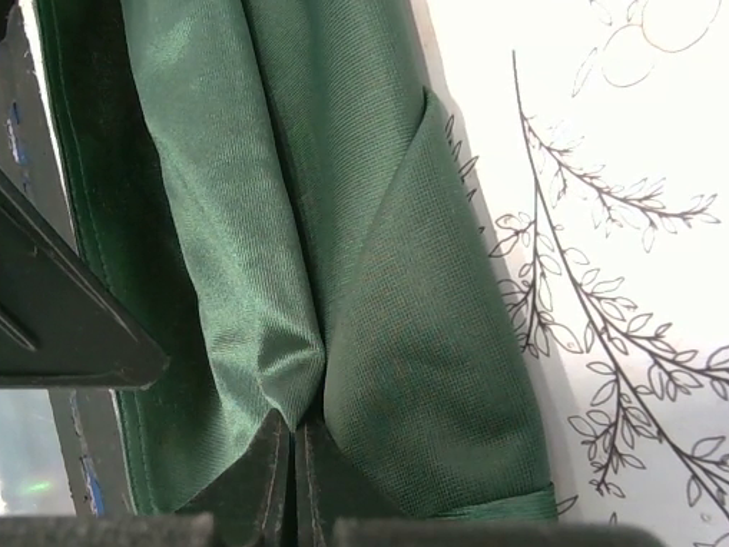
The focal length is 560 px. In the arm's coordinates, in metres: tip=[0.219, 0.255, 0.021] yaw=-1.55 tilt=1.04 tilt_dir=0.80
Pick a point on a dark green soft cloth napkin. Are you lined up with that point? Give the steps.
Dark green soft cloth napkin: pixel (268, 204)
Going straight down, the gripper lands at: (321, 414)
Offset right in the picture ≈ 0.004 m
Offset up in the picture ≈ 0.056 m
Picture right, in the arm's axes = (cos(yaw), sin(yaw)) = (cos(-1.55), sin(-1.55)) = (0.021, -1.000)
Picture up, in the arm's axes = (-sin(yaw), cos(yaw)) = (1.000, 0.021)
Move = offset right × picture right + offset up × picture up = 0.004 × (0.021, -1.000) + 0.056 × (1.000, 0.021) = (0.056, -0.003) m
Target = tip + move = (0.219, 0.255) + (0.056, -0.003) = (0.275, 0.252) m
Length of the move = √(0.056² + (-0.003)²) = 0.056 m
Lined up (within 0.02 m)? 0.056 ≥ 0.02, so no
